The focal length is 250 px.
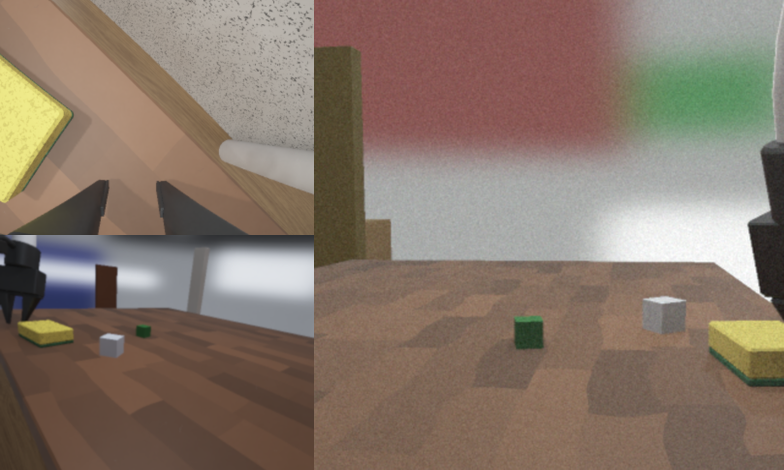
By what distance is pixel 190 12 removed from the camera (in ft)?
1.476

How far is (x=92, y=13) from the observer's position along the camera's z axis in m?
0.879

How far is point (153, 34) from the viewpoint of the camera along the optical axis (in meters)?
0.697

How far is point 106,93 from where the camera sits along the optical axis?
154 millimetres

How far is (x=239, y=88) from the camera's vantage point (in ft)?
1.827

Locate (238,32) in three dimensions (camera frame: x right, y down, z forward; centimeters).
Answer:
(14.1, -14.2, 38.8)

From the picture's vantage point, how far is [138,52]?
899mm

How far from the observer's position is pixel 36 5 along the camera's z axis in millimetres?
149

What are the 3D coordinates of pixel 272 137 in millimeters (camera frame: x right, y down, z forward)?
(313, 59, 622)

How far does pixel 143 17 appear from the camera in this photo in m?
0.652

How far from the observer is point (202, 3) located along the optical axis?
0.395 meters
